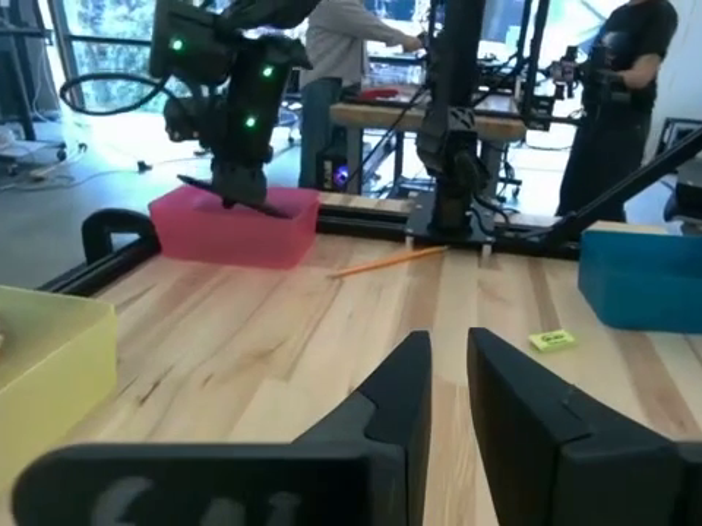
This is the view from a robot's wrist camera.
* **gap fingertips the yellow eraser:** 38 centimetres
